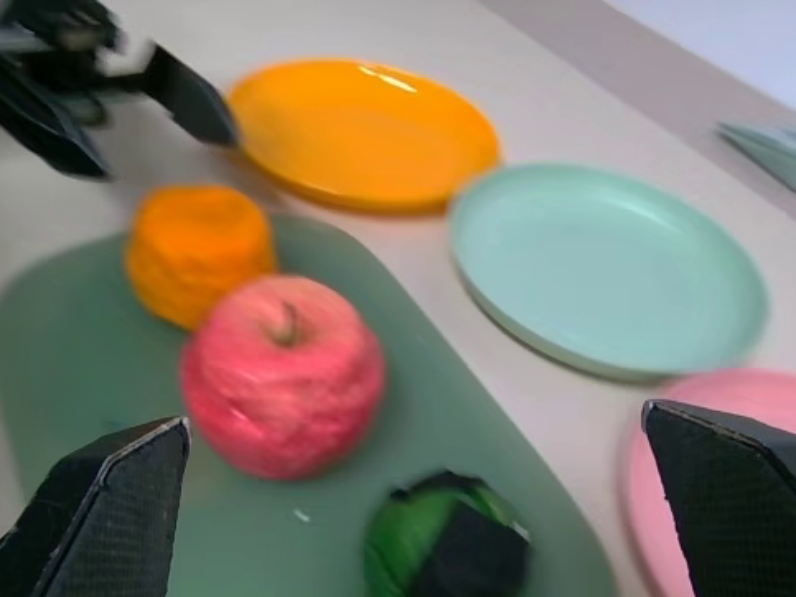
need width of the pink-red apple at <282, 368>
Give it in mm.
Approx. 76 millimetres

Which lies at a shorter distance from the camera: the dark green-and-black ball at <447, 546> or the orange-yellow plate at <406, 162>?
The dark green-and-black ball

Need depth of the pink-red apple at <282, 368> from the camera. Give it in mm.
Approx. 235 millimetres

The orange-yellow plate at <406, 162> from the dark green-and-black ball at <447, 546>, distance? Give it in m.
Approx. 0.331 metres

